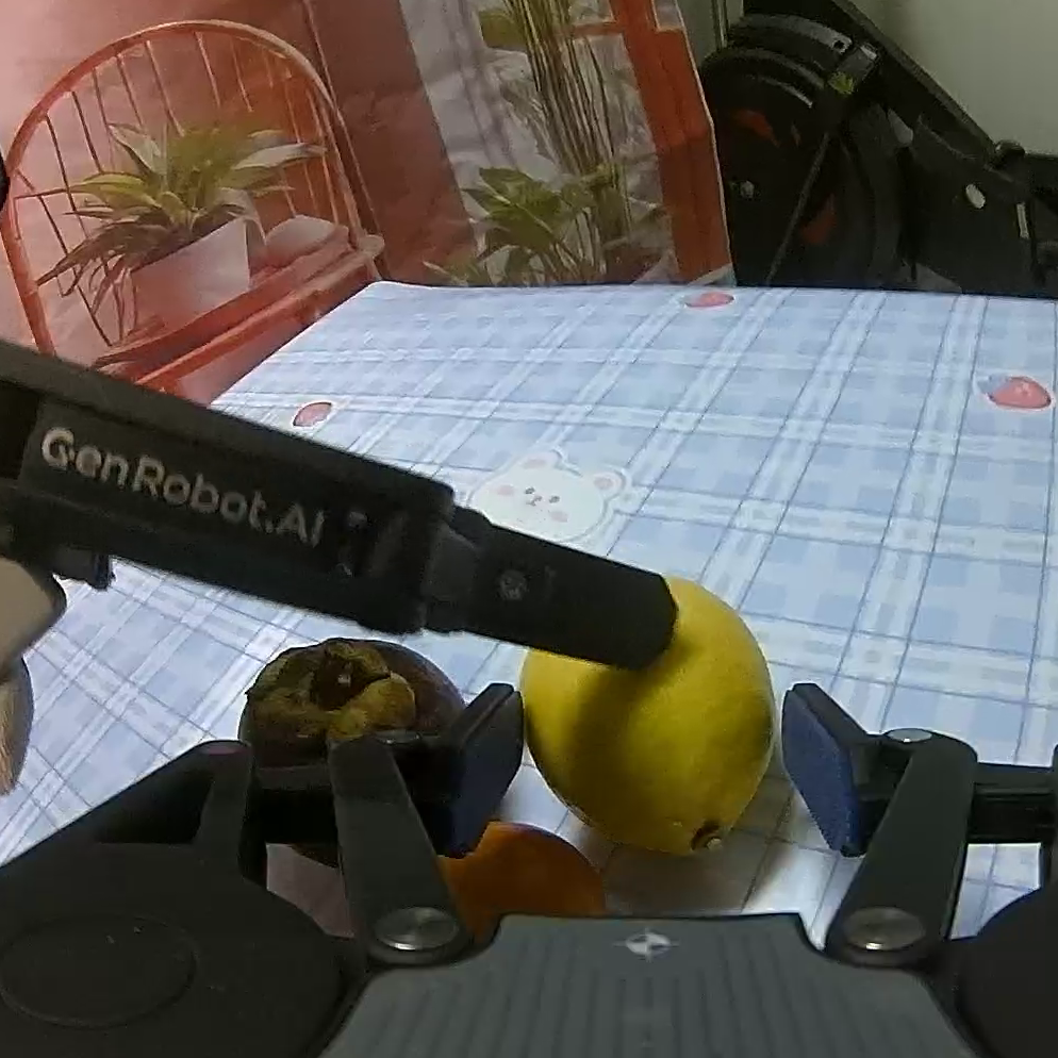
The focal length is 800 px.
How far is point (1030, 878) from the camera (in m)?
0.141
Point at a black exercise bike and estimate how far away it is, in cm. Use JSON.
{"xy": [857, 179], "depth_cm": 103.5}
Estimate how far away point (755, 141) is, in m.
1.123
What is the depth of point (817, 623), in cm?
22.0
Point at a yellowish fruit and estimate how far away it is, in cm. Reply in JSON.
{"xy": [662, 750], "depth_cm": 12.8}
